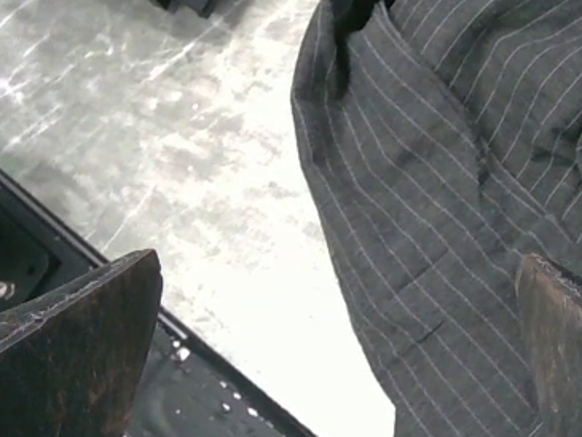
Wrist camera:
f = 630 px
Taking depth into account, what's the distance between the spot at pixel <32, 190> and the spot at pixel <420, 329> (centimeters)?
31.1

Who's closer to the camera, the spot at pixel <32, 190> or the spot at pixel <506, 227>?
spot at pixel <506, 227>

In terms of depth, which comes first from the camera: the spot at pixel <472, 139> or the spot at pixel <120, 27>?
spot at pixel <472, 139>

